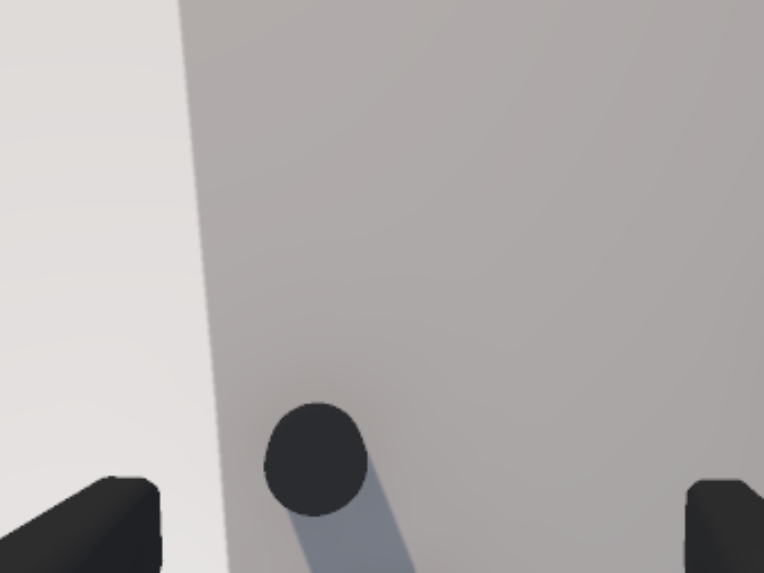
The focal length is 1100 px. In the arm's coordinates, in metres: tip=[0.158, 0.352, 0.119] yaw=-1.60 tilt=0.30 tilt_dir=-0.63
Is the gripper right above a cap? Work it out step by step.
Cap: at (316, 461)
Going straight down, the gripper lands at: (369, 419)
Offset right in the picture ≈ -0.012 m
Offset up in the picture ≈ -0.005 m
Picture right, in the arm's axes = (cos(yaw), sin(yaw)) = (cos(-1.60), sin(-1.60)) = (-0.029, -1.000)
Picture up, in the arm's axes = (-sin(yaw), cos(yaw)) = (1.000, -0.029)
Move = offset right · picture right + offset up · picture up = -0.012 · (-0.029, -1.000) + (-0.005) · (1.000, -0.029) = (-0.005, 0.012) m
New position = tip + move = (0.158, 0.352) + (-0.005, 0.012) = (0.153, 0.364) m
Length of the move = √((-0.005)² + 0.012²) = 0.013 m
Lined up (within 0.02 m)? 0.013 < 0.02, so yes
